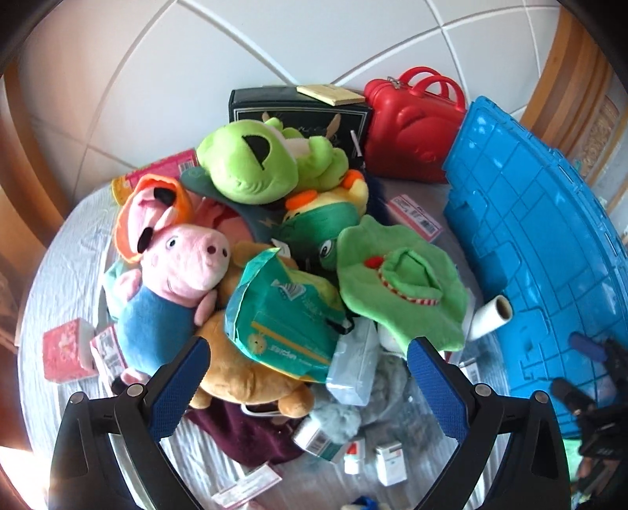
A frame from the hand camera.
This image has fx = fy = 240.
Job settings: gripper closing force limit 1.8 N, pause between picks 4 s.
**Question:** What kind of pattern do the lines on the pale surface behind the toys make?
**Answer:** Pale grooves cross it diagonally, dividing it into large panels.

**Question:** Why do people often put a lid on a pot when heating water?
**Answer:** A lid traps heat and steam, so the water boils sooner.

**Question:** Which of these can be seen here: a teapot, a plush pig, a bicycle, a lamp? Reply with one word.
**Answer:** Pig

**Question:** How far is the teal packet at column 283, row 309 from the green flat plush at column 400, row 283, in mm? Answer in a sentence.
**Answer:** That's roughly 142 mm.

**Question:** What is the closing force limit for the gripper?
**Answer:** The gripper's closing force limit is 1.8 N.

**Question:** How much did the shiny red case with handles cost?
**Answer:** Can't tell from a photo.

